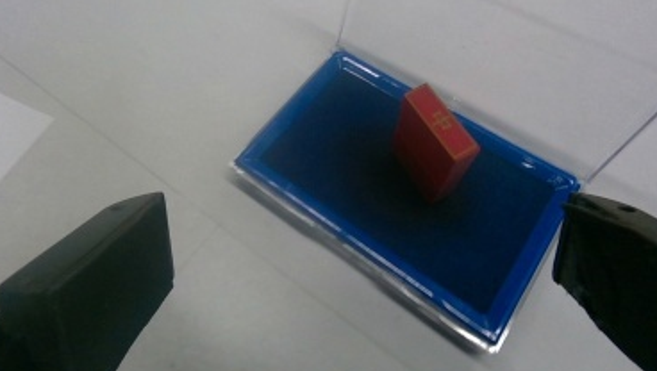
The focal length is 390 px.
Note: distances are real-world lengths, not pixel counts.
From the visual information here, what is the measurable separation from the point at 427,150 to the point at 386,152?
36mm

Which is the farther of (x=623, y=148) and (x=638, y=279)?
(x=623, y=148)

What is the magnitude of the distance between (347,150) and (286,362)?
96 mm

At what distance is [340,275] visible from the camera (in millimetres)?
174

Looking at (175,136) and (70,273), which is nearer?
(70,273)

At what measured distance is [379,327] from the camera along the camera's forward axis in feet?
0.54

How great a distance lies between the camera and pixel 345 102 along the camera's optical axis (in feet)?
0.63

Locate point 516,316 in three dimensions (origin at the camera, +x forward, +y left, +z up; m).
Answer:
(0.165, -0.080, -0.056)

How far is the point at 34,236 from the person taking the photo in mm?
187

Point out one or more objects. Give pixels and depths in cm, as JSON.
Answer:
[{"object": "red stamp", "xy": [432, 143], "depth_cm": 13.9}]

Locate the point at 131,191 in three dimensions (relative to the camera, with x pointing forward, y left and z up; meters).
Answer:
(0.194, 0.099, -0.003)

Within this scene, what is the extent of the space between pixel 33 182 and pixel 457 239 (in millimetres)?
211

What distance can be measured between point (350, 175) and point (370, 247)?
0.03 m

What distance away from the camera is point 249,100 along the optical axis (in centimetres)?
21.3

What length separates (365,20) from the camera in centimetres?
23.3

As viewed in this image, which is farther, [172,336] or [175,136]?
[175,136]

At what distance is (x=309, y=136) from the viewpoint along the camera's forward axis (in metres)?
0.18

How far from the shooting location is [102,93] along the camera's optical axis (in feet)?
0.72
